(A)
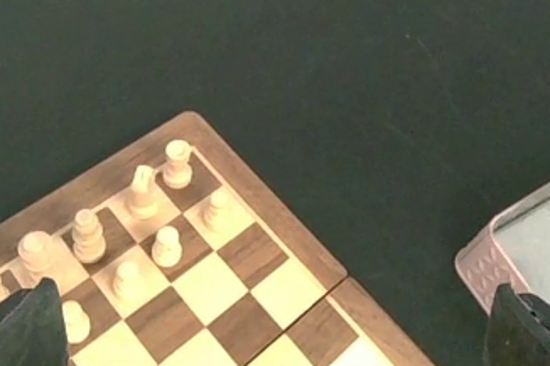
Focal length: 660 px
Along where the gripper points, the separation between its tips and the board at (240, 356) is 17.6 cm.
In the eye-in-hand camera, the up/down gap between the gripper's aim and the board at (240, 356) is 19.5 cm down.
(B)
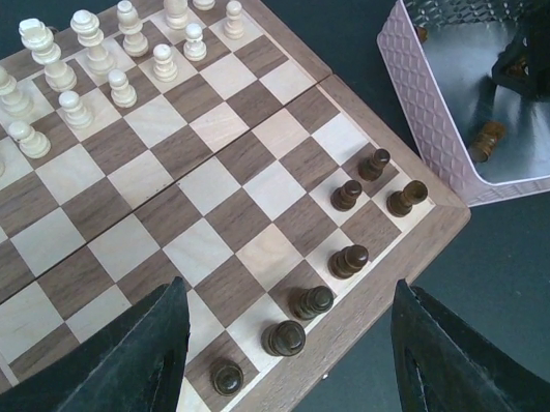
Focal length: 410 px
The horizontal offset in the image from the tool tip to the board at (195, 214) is 6.0 cm left.
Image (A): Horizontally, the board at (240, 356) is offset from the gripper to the left.
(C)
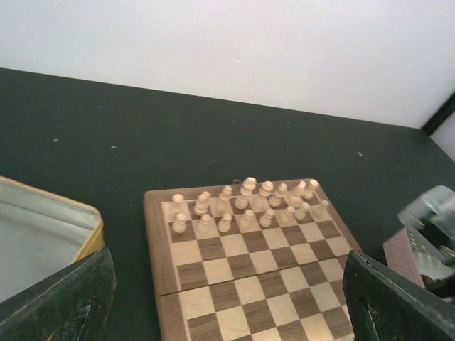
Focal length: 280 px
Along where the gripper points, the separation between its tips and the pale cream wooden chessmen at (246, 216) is 22.7 cm.
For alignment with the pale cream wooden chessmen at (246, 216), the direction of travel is right.
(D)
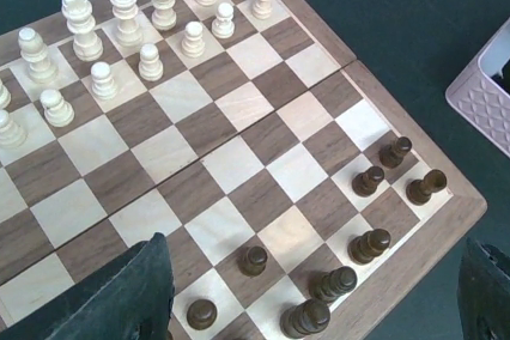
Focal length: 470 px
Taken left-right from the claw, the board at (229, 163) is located 5.7 cm left.
